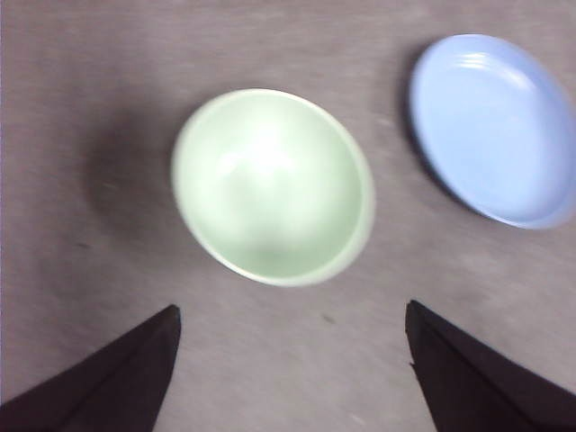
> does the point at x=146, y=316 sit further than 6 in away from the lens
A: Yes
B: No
A
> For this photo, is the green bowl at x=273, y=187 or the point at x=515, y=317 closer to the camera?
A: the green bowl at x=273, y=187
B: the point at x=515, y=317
A
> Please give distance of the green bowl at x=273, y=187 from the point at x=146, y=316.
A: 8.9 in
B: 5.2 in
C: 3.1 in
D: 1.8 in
B
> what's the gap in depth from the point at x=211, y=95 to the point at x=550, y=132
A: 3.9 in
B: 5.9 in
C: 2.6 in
A
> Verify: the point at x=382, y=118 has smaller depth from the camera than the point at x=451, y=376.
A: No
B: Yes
A
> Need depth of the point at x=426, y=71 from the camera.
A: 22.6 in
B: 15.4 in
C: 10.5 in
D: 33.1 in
B
